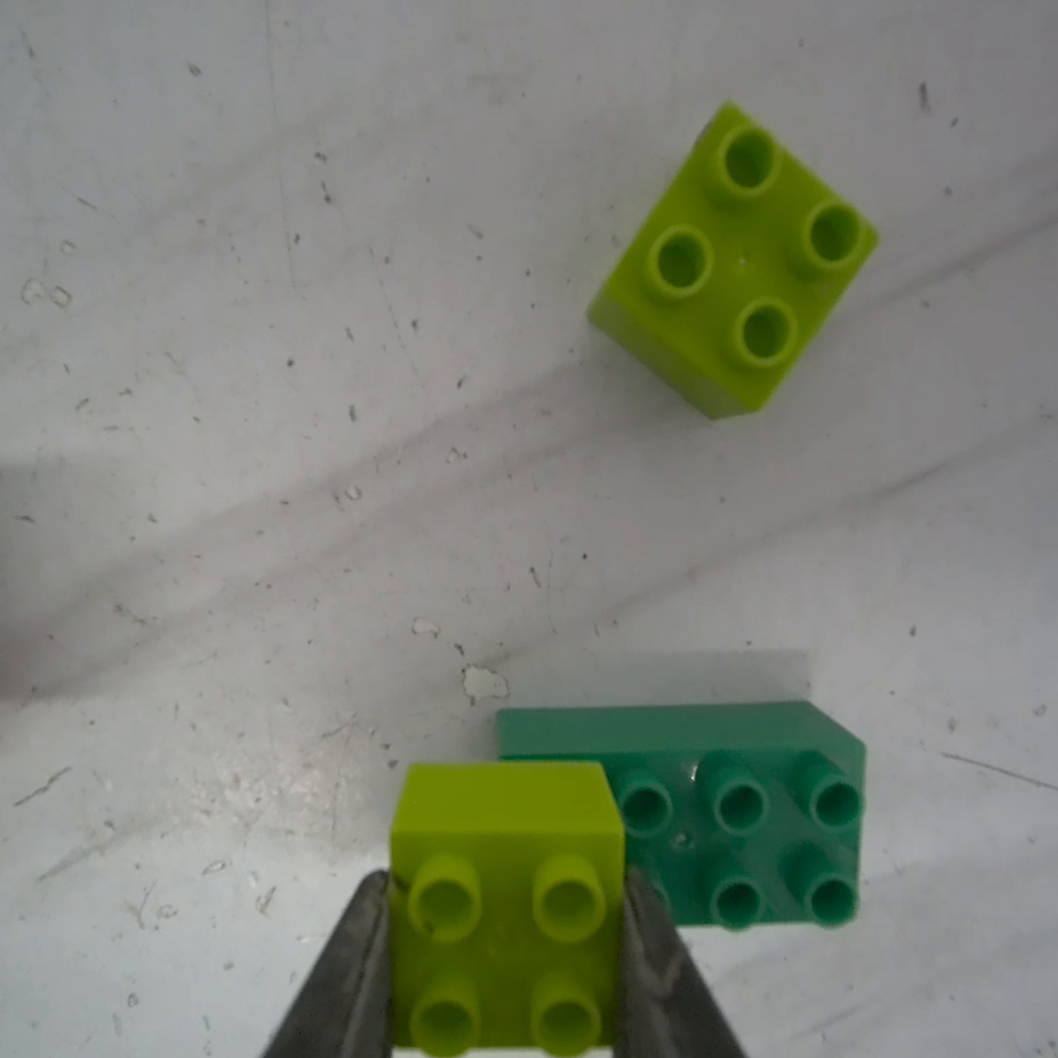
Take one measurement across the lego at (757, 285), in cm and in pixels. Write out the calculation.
Real size: about 3.1 cm
Edge pixels: (652, 211), (818, 328)
Size in the image = sqrt((818 - 652)^2 + (328 - 211)^2) = 203 px
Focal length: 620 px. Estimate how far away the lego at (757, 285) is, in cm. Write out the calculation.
Depth = focal length * real size / size in the image = 620 * 3.1 / 203 = 9.5 cm
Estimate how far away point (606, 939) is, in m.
0.08
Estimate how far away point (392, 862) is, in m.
0.08
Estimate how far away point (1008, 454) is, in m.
0.12
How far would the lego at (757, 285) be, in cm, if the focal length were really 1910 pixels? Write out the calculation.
Depth = focal length * real size / size in the image = 1910 * 3.1 / 203 = 29.2 cm
